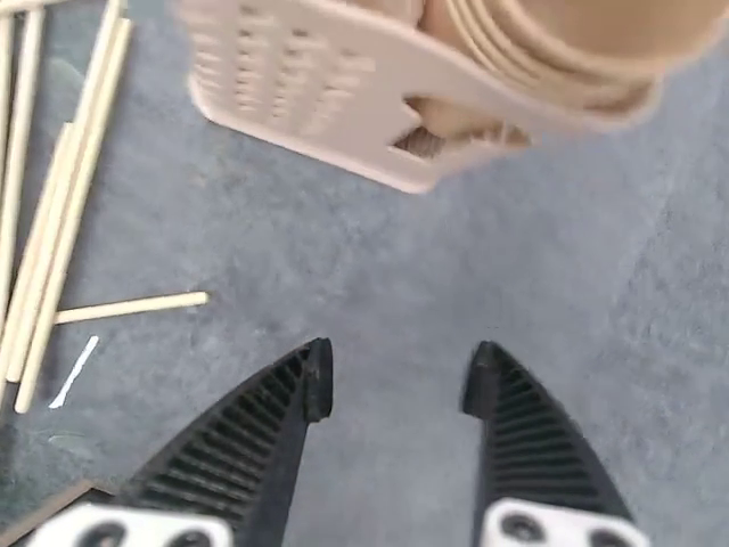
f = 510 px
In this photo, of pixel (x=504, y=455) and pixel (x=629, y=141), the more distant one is pixel (x=629, y=141).
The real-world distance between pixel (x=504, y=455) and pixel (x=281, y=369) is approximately 5.3cm.
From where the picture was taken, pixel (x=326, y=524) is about 28.8cm away.
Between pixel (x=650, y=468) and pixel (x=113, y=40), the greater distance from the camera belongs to pixel (x=650, y=468).
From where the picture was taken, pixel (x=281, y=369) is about 11.8cm away.
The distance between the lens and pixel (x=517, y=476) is 8.6cm.
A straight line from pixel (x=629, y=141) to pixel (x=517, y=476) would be 32.2cm long.
